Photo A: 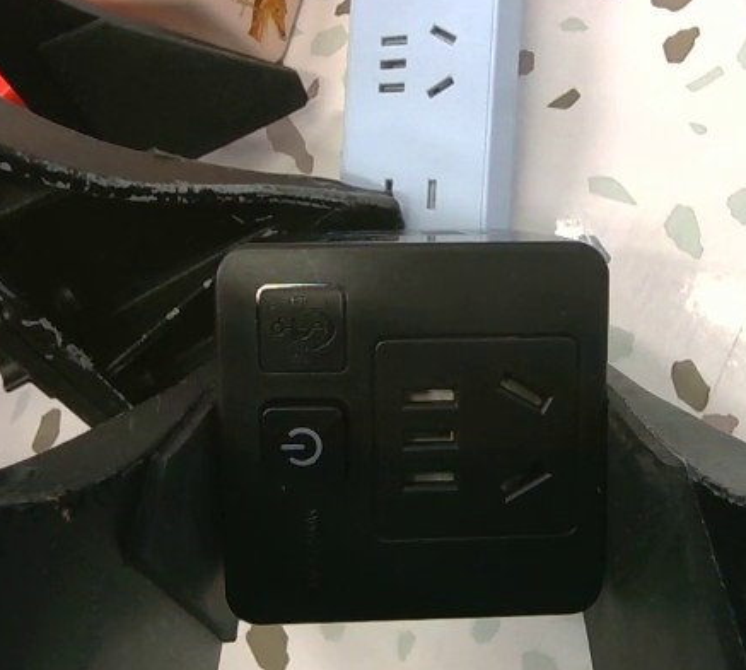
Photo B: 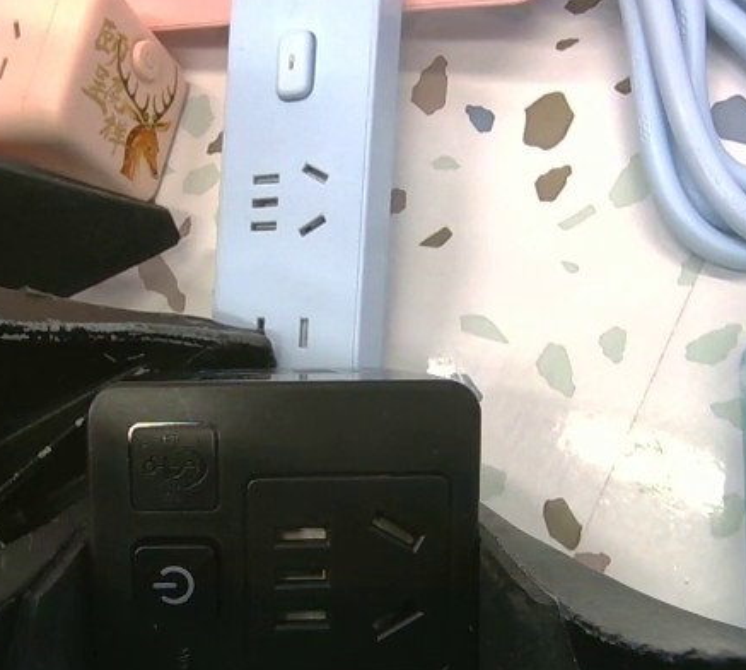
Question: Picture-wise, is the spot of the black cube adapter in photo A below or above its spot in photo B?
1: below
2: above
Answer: 2

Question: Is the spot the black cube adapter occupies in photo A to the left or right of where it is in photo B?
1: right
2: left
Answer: 1

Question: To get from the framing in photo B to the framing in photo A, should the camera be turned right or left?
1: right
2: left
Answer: 2

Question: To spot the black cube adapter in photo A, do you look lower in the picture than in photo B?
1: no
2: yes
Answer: 1

